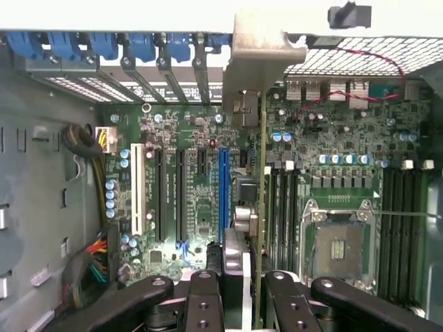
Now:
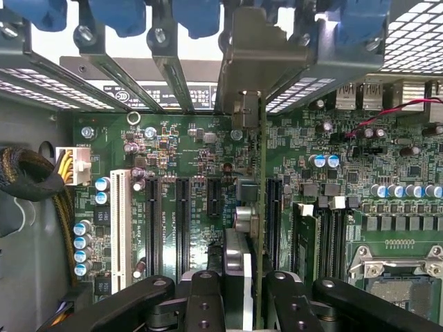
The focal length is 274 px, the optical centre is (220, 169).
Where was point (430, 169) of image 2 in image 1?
[360, 144]
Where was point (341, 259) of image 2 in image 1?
[294, 209]
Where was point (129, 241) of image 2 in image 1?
[143, 194]
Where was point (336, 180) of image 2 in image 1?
[291, 151]
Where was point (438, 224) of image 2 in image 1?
[365, 183]
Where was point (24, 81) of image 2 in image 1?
[87, 83]
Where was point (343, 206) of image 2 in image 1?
[292, 168]
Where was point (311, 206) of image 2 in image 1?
[269, 167]
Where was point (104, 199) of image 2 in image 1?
[126, 164]
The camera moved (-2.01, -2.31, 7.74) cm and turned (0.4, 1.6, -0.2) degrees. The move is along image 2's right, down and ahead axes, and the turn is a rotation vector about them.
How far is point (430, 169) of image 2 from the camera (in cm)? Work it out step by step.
In image 1: (360, 144)
Lens distortion: small
With the camera's turn undone = (360, 144) rotated by (-0.4, -1.6, 0.2) degrees = (350, 147)
Disparity in x = 350 - 430 = -80 px
Pixels from centre = 350 - 220 = 130 px
Depth = (focal length · move right - pixels from centre · move ahead) / disparity = (274 · (-2.01) - 130 · 7.74) / (-80) = (-550.74 - 1006.2) / (-80) = -1556.94 / (-80) = 19.5 cm
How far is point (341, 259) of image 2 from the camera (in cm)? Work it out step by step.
In image 1: (294, 209)
Lens distortion: small
With the camera's turn undone = (294, 209) rotated by (-0.4, -1.6, 0.2) degrees = (286, 211)
Disparity in x = 286 - 341 = -55 px
Pixels from centre = 286 - 220 = 66 px
Depth = (focal length · move right - pixels from centre · move ahead) / disparity = (274 · (-2.01) - 66 · 7.74) / (-55) = (-550.74 - 510.84) / (-55) = -1061.58 / (-55) = 19.3 cm
